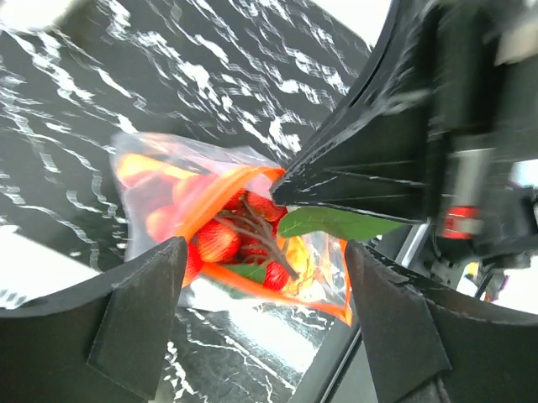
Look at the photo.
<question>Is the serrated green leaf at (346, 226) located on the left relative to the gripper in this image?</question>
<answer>No.</answer>
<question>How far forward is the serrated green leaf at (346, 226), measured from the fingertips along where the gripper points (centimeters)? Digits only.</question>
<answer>2.8</answer>
